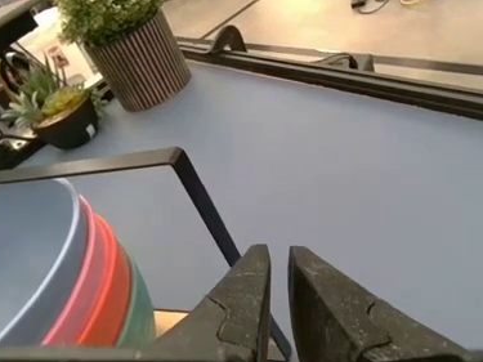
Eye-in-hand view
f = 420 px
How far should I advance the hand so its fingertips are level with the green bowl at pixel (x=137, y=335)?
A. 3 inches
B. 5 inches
A

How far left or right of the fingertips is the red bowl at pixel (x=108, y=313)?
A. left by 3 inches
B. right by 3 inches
A

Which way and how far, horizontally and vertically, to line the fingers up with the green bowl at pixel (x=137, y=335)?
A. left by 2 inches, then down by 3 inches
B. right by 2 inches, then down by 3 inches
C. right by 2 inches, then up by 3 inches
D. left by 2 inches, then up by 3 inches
A

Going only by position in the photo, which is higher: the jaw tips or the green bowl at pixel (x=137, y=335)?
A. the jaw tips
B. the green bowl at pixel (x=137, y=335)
A

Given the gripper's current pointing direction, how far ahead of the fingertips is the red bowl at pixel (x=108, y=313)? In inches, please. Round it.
2 inches

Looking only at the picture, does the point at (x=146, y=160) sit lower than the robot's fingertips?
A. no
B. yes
A

